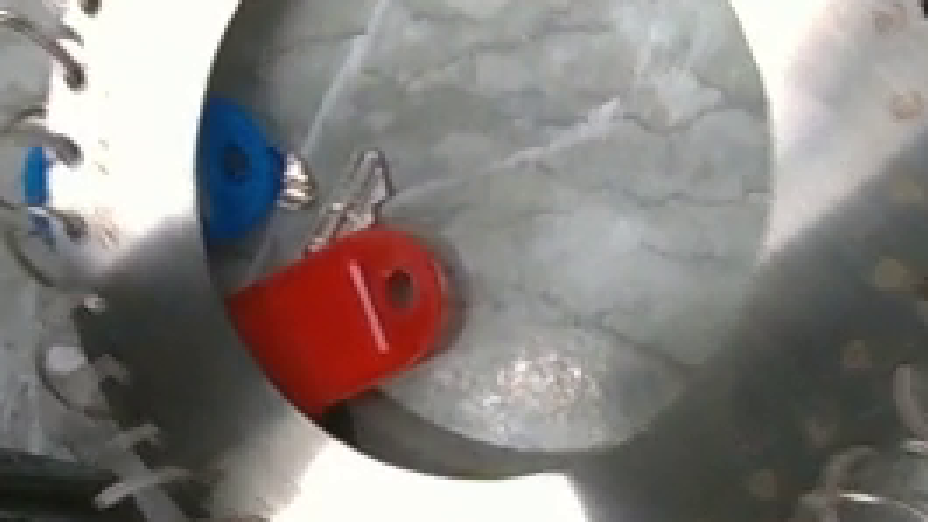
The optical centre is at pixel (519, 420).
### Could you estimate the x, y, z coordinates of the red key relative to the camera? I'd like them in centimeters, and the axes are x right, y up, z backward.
(-2.5, 1.4, -20.0)

